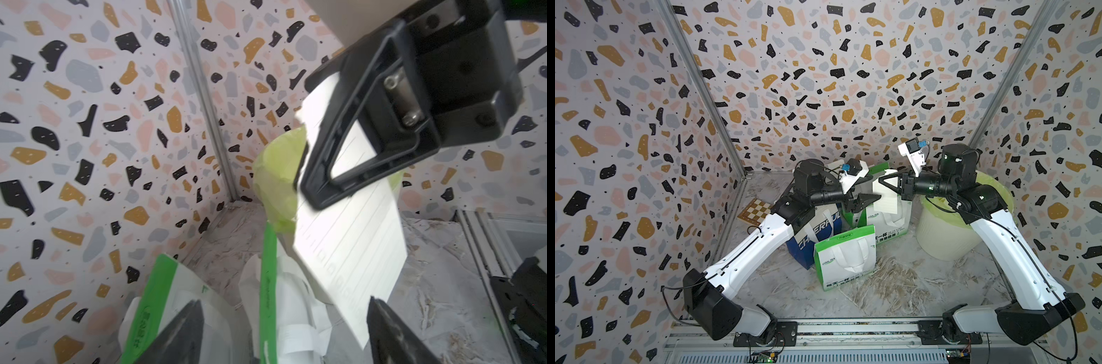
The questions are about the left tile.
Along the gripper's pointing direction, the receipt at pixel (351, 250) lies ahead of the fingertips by 3.5 centimeters.
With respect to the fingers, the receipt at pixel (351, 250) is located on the right.
